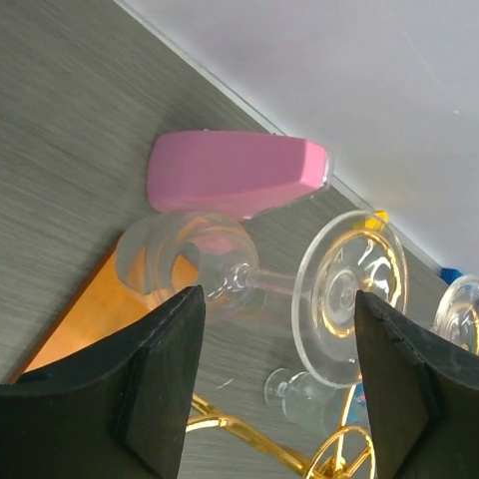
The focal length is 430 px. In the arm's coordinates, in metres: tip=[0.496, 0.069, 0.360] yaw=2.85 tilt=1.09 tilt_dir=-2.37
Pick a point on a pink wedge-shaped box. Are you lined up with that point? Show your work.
Pink wedge-shaped box: pixel (234, 174)
Where the gripper would land if it went straight down: (28, 264)
Error right in the picture ≈ 0.138 m
Error up in the picture ≈ 0.083 m
Picture right, in the arm's axes = (cos(yaw), sin(yaw)) = (cos(2.85), sin(2.85)) = (-0.958, 0.287)
Picture up, in the arm's axes = (-sin(yaw), cos(yaw)) = (-0.287, -0.958)
Move = error right × picture right + error up × picture up = 0.138 × (-0.958, 0.287) + 0.083 × (-0.287, -0.958) = (-0.156, -0.040) m
New position = tip + move = (0.496, 0.069) + (-0.156, -0.040) = (0.340, 0.029) m
Distance to move = √((-0.156)² + (-0.040)²) = 0.161 m
Lined up (within 0.02 m)? 0.161 ≥ 0.02, so no
